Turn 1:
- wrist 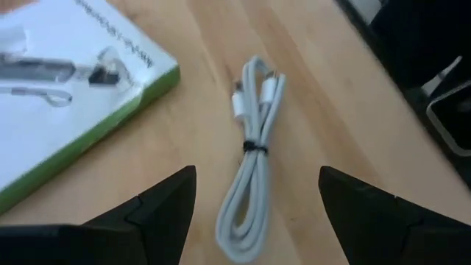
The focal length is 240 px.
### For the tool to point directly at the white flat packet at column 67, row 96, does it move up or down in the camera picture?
Up.

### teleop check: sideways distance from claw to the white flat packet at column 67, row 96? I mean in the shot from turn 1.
Left by 9.3 centimeters.

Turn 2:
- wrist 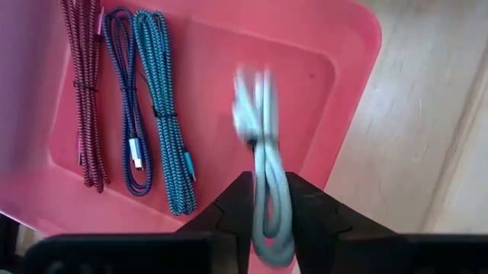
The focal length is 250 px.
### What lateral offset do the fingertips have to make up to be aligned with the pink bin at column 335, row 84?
Right by 5.4 centimeters.

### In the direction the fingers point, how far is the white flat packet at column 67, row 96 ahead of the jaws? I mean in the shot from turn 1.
Approximately 1.8 centimeters.

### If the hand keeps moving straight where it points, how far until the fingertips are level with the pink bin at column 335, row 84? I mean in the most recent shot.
Approximately 8.6 centimeters.

